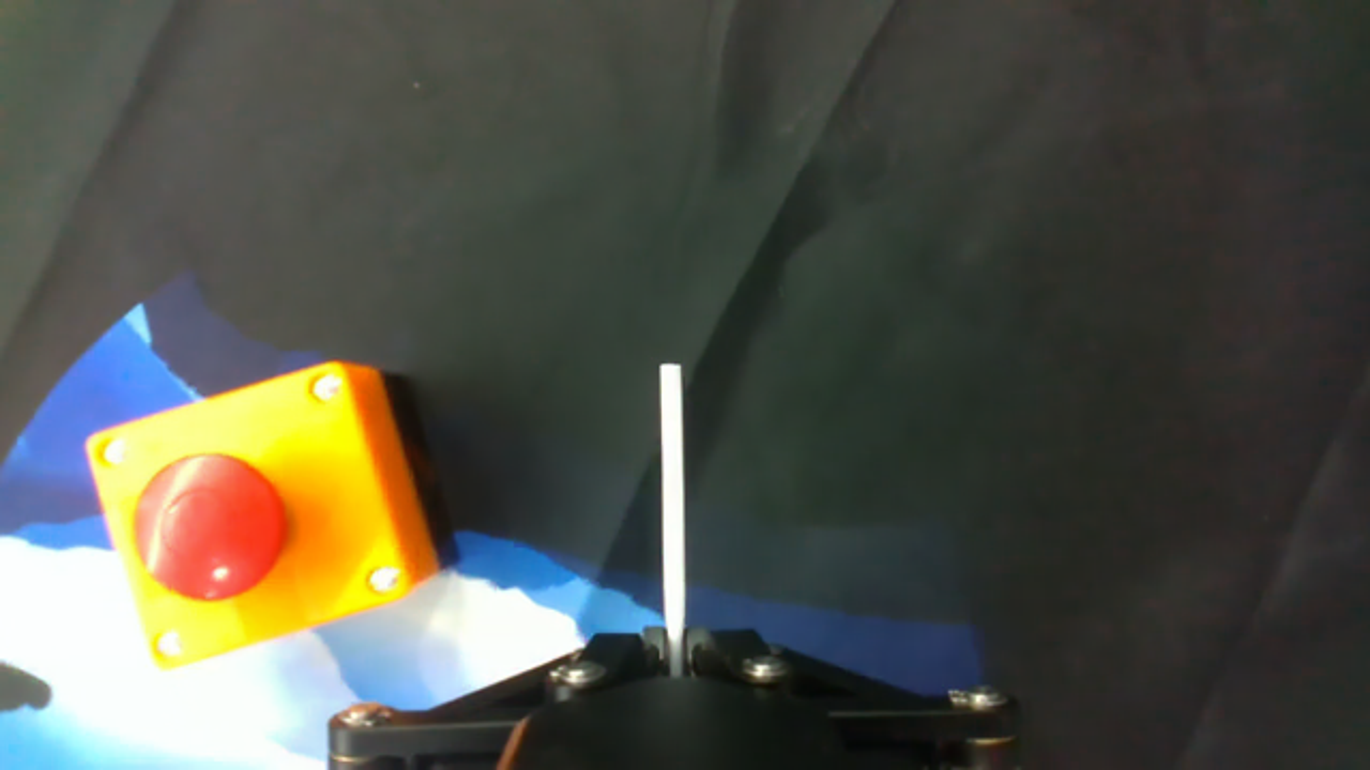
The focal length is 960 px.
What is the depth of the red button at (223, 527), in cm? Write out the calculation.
Actual size ≈ 3.9 cm
Endpoints: (135, 527), (285, 527)
Size in pixels = 285 − 135 = 150 px
Depth = focal length × actual size ÷ size in pixels = 960 × 3.9 ÷ 150 = 25.0 cm
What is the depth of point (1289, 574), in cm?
33.7
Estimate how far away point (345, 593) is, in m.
0.275
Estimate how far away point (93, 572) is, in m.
0.339
